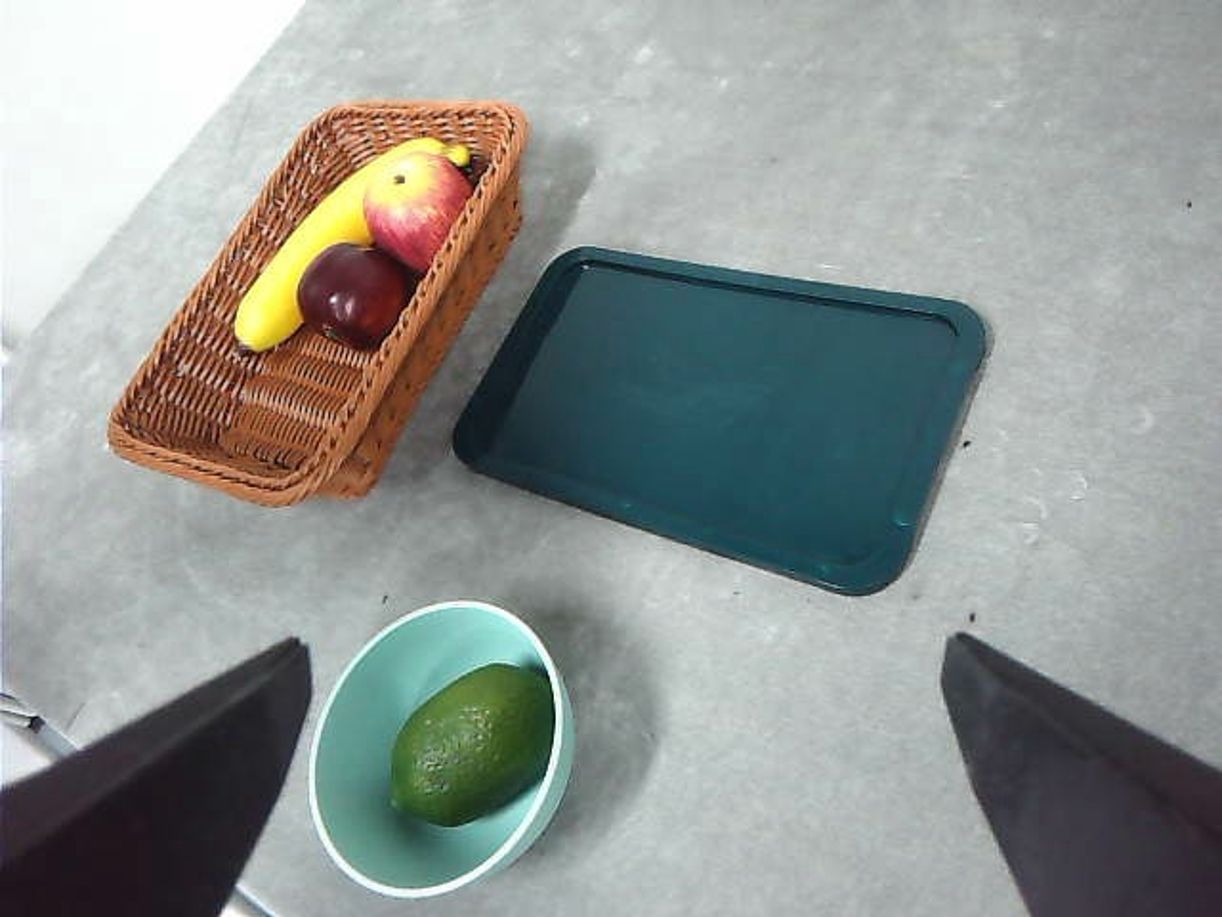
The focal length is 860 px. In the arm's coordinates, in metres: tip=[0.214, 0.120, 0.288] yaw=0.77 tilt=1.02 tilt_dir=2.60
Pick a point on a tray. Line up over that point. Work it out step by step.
Tray: pixel (766, 421)
Spot straight below the gripper: (890, 905)
Gap right in the image ≈ -0.024 m
Gap up in the image ≈ 0.221 m
Image right, in the arm's axes = (cos(yaw), sin(yaw)) = (cos(0.77), sin(0.77)) = (0.718, 0.696)
Image up, in the arm's axes = (-sin(yaw), cos(yaw)) = (-0.696, 0.718)
Move = gap right · image right + gap up · image up = -0.024 · (0.718, 0.696) + 0.221 · (-0.696, 0.718) = (-0.171, 0.142) m
Target = tip + move = (0.214, 0.120) + (-0.171, 0.142) = (0.043, 0.262) m
Length of the move = √((-0.171)² + 0.142²) = 0.222 m
Already lined up (within 0.02 m)? 0.222 ≥ 0.02, so no
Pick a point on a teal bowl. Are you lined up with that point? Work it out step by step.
Teal bowl: pixel (405, 858)
Spot straight below the gripper: (890, 905)
Gap right in the image ≈ -0.193 m
Gap up in the image ≈ 0.020 m
Image right, in the arm's axes = (cos(yaw), sin(yaw)) = (cos(0.77), sin(0.77)) = (0.718, 0.696)
Image up, in the arm's axes = (-sin(yaw), cos(yaw)) = (-0.696, 0.718)
Move = gap right · image right + gap up · image up = -0.193 · (0.718, 0.696) + 0.020 · (-0.696, 0.718) = (-0.152, -0.120) m
Target = tip + move = (0.214, 0.120) + (-0.152, -0.120) = (0.062, 0.000) m
Length of the move = √((-0.152)² + (-0.120)²) = 0.194 m
Lined up (within 0.02 m)? 0.194 ≥ 0.02, so no
